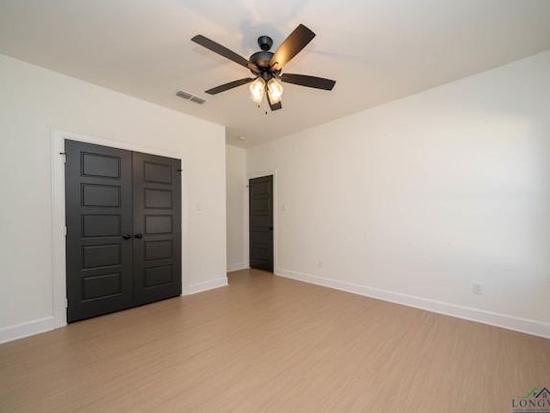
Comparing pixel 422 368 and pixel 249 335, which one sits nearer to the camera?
pixel 422 368

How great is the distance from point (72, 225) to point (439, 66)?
4.61 meters

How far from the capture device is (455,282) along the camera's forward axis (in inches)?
119

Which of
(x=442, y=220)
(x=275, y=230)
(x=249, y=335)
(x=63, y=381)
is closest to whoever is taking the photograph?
(x=63, y=381)

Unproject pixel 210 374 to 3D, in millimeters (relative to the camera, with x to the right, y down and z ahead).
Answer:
(-534, 1376, 1935)

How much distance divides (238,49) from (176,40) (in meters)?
0.58

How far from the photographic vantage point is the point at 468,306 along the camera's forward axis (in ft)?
9.61

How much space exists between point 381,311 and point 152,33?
4.01 meters

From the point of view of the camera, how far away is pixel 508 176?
2710 mm

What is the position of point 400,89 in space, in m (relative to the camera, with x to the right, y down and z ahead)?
(1.66, -1.55, 3.20)

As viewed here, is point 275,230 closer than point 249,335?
No

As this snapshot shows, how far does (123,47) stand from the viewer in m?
2.30

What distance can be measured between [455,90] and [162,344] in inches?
175

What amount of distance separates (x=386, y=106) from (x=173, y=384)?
4170 millimetres

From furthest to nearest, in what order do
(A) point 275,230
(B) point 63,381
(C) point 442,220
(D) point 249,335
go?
(A) point 275,230 → (C) point 442,220 → (D) point 249,335 → (B) point 63,381

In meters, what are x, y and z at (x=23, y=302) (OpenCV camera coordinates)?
(-2.68, 1.02, 2.46)

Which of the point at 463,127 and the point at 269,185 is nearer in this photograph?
the point at 463,127

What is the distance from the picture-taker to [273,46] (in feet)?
7.53

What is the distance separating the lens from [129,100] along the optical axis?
325 centimetres

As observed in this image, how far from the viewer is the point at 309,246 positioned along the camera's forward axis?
4599mm

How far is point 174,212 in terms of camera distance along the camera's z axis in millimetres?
3739

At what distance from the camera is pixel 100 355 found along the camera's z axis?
7.11ft

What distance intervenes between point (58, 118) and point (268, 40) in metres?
2.57
